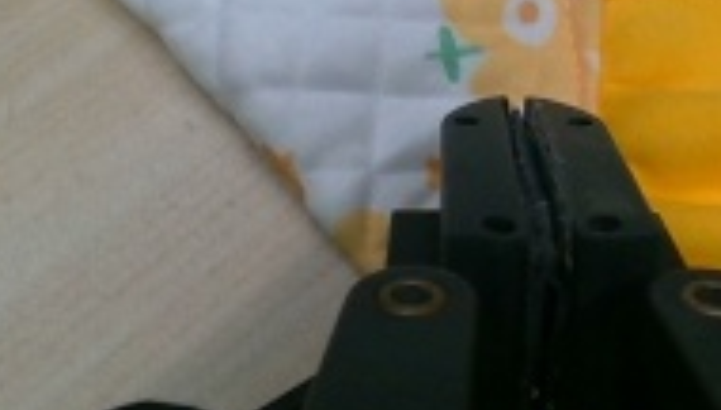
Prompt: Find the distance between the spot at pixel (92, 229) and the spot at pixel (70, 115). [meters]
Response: 0.018 meters or so.

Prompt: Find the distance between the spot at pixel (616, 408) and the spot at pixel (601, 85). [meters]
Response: 0.044 meters or so.

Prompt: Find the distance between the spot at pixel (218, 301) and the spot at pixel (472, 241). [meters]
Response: 0.048 meters or so.

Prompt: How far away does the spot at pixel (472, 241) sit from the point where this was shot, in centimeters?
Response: The camera is 7.5 centimeters from the spot at pixel (472, 241).

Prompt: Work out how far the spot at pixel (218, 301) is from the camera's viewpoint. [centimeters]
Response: Somewhere near 11.3 centimeters.

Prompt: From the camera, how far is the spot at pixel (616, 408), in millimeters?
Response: It's about 76 millimeters away.

